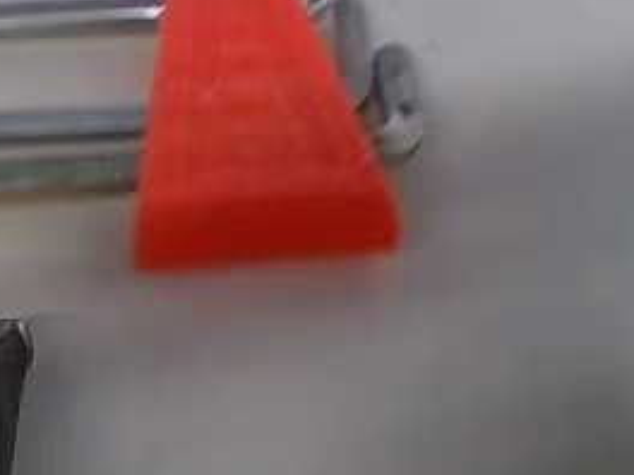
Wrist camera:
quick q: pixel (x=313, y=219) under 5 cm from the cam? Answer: No.
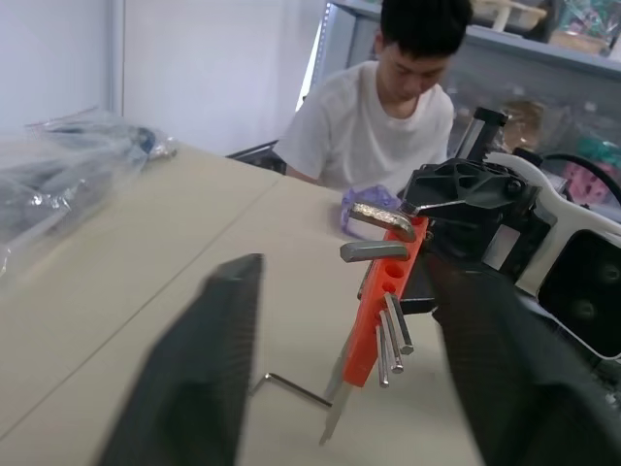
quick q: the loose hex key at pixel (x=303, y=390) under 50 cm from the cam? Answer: Yes.
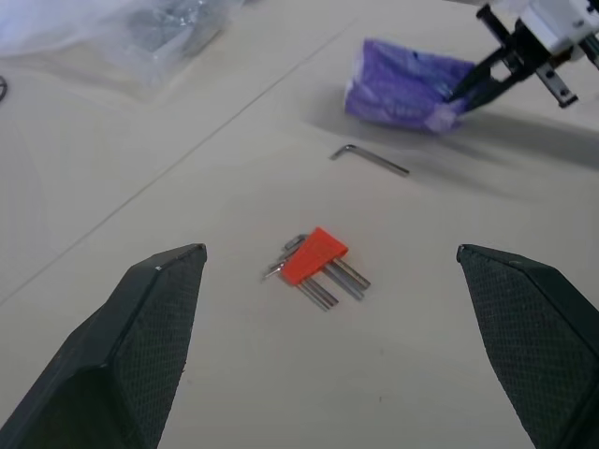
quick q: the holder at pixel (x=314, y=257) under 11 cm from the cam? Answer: No.
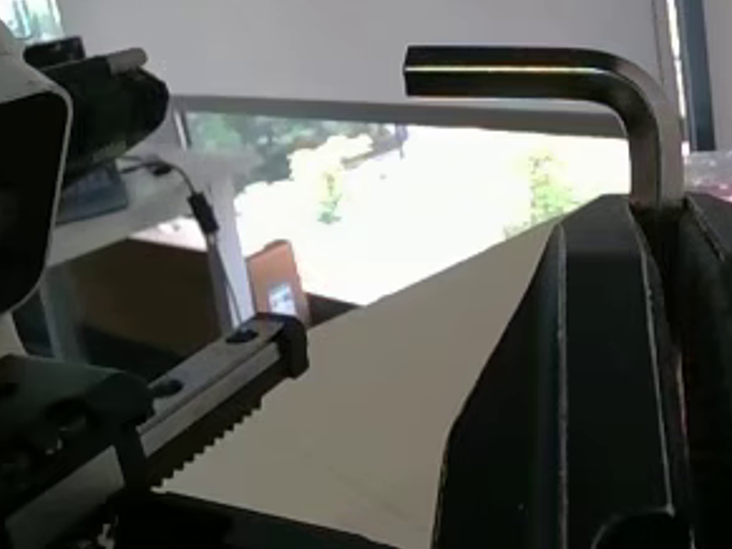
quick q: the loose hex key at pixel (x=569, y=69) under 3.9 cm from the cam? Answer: No.
